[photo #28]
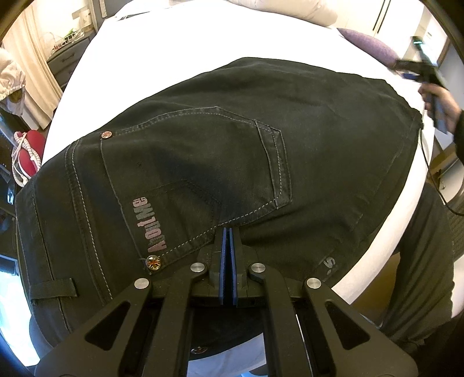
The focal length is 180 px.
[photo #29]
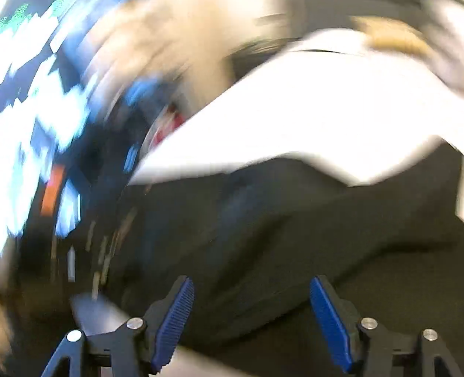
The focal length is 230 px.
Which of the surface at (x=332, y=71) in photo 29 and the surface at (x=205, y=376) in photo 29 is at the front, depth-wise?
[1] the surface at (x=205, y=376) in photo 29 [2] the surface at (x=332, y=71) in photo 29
1
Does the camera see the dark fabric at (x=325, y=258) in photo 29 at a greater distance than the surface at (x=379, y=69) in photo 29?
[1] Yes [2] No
2
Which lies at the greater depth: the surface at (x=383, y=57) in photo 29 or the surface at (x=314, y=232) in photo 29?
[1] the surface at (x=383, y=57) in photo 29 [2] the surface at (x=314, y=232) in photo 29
1
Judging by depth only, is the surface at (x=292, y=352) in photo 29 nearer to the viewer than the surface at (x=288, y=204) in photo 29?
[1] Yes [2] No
1
